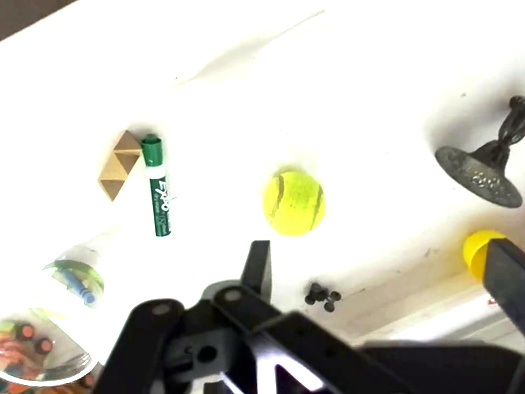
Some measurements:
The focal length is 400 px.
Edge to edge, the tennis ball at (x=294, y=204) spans sixty-one millimetres.
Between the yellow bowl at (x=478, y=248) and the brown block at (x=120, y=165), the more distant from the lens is the yellow bowl.
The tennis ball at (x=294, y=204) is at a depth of three hundred sixty-four millimetres.
